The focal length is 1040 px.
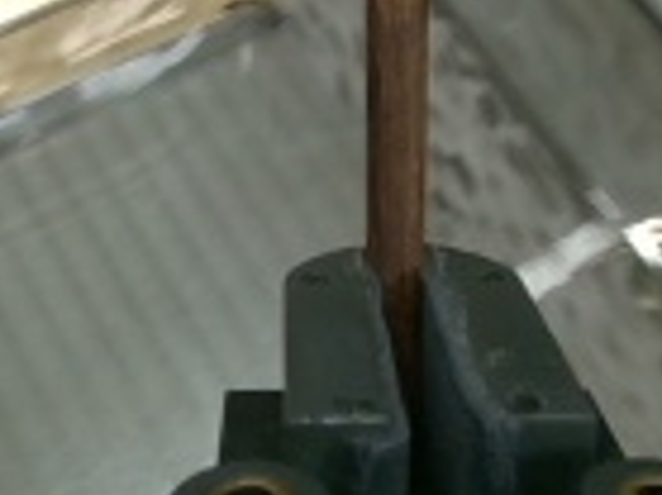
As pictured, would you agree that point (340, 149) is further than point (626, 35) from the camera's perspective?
Yes

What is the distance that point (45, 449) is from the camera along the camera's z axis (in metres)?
0.245

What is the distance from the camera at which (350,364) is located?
0.085 m

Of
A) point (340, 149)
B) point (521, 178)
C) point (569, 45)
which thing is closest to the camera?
point (521, 178)

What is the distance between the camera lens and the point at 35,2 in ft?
0.860

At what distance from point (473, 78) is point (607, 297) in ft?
0.177

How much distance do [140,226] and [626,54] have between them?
12.8 centimetres

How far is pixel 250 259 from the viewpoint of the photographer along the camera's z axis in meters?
0.270

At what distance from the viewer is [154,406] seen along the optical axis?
25.1 centimetres

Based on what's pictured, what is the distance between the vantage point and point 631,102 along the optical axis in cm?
23.9

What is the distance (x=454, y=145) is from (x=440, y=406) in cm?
16.1

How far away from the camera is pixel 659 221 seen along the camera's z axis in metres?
0.248

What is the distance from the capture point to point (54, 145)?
0.281 meters

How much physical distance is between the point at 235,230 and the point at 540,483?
20.3 cm

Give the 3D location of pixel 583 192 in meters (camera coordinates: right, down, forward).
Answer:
(0.049, -0.011, 0.204)

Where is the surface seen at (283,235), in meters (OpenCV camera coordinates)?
(-0.013, -0.003, 0.273)

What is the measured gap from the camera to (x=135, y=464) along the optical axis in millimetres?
244

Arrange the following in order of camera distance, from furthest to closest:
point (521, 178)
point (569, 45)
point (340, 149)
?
point (340, 149), point (569, 45), point (521, 178)

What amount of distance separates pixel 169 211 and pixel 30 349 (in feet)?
0.167

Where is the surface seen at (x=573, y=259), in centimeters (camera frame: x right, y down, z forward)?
(5.1, 0.3, 22.0)

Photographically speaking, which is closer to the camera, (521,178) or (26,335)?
(521,178)

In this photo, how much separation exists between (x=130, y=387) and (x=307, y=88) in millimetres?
99
